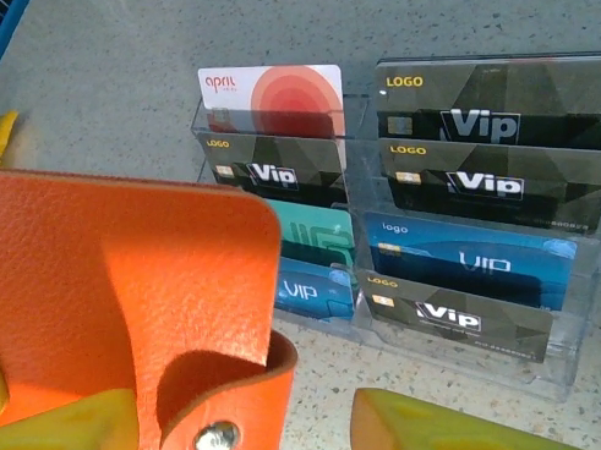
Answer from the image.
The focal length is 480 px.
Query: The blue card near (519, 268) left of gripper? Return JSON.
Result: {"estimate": false}
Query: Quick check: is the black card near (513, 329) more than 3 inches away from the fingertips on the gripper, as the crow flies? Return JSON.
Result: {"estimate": true}
